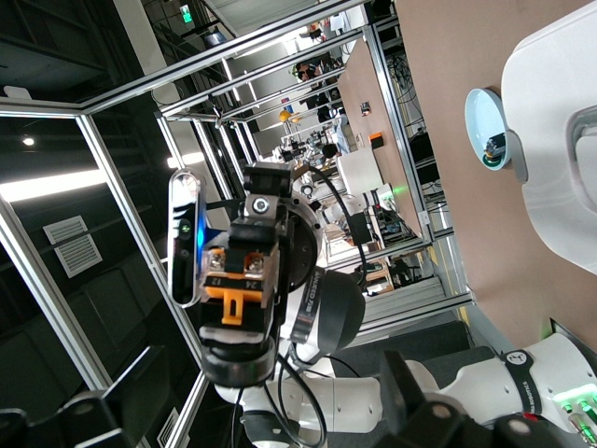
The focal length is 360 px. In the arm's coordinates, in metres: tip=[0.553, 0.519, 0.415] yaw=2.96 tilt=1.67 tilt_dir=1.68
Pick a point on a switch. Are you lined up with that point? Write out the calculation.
Switch: at (238, 299)
Spot straight below the gripper: (278, 356)
Offset right in the picture ≈ -0.045 m
Offset up in the picture ≈ 0.014 m
Picture right, in the arm's axes = (cos(yaw), sin(yaw)) = (cos(2.96), sin(2.96)) = (-0.984, 0.181)
Picture up, in the arm's axes = (-sin(yaw), cos(yaw)) = (-0.181, -0.984)
Move = offset right × picture right + offset up × picture up = -0.045 × (-0.984, 0.181) + 0.014 × (-0.181, -0.984) = (0.042, -0.022) m
Goal = tip + move = (0.553, 0.519) + (0.042, -0.022) = (0.595, 0.497) m
Length of the move = √(0.042² + (-0.022)²) = 0.047 m
Lined up (within 0.02 m)? 0.047 ≥ 0.02, so no
